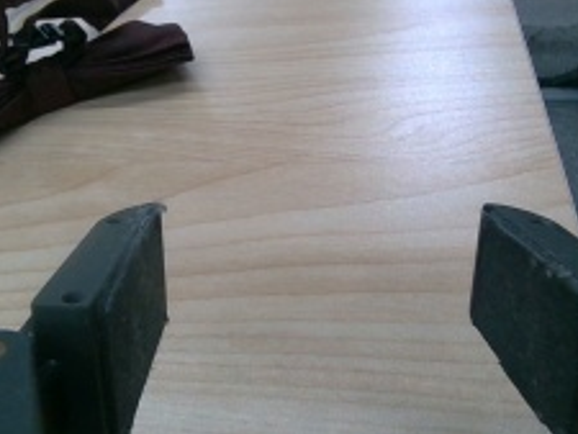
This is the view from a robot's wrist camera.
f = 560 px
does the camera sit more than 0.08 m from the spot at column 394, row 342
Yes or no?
Yes.
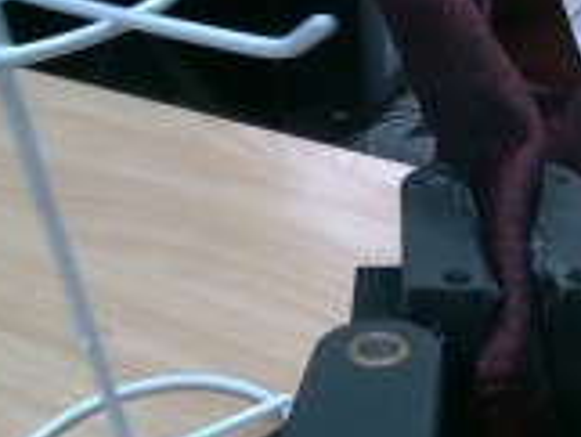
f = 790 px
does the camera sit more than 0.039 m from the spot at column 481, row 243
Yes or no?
Yes.
